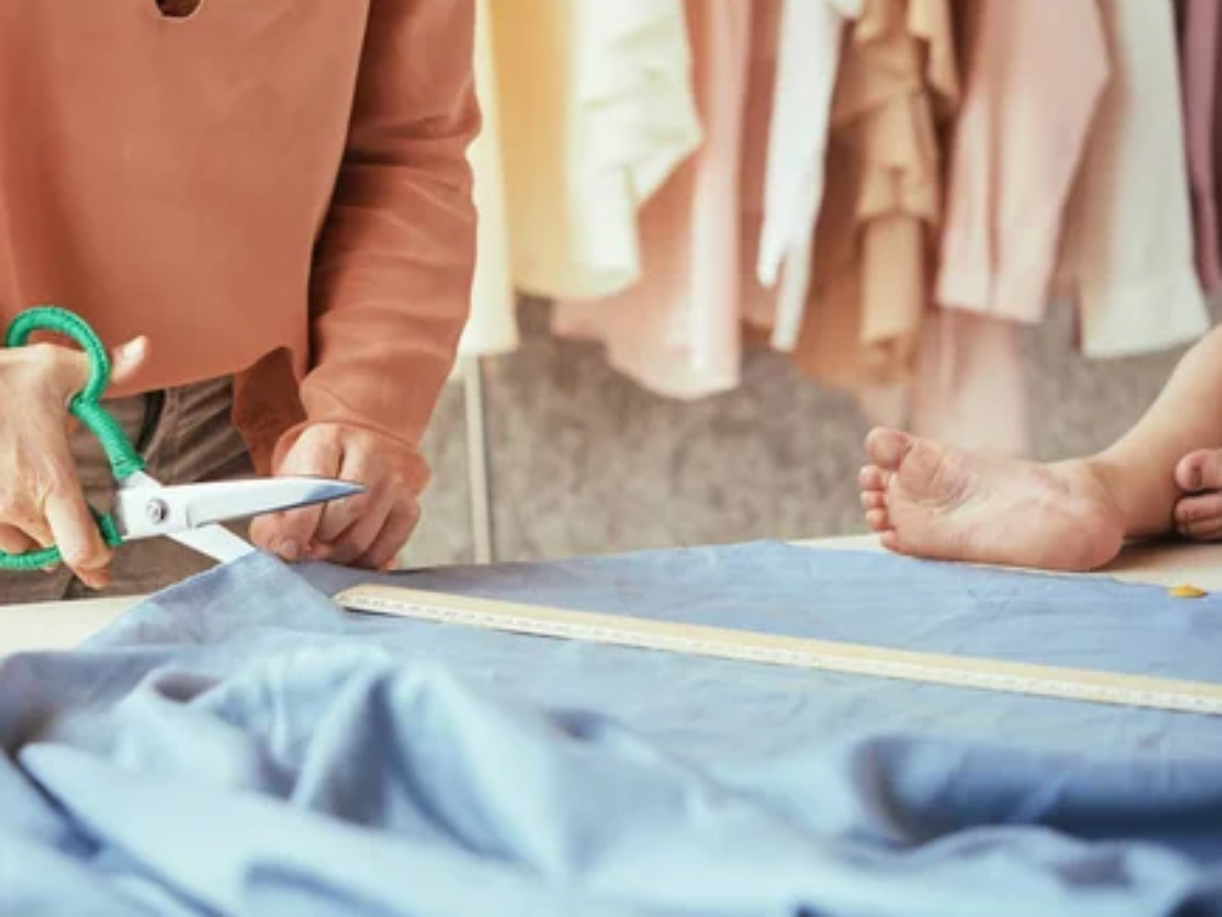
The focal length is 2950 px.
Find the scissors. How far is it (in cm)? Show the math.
Position in the image: (136, 483)
Edges: (7, 345), (359, 492)
Span in pixels = √((359 - 7)² + (492 - 345)²) = 381 px
Physical span ≈ 21.6 cm
Distance from the camera = focal length × physical span / span in pixels = 2950 × 21.6 / 381 = 167.2 cm
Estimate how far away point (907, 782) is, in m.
1.239
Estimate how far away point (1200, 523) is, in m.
1.979
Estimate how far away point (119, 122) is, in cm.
186.3
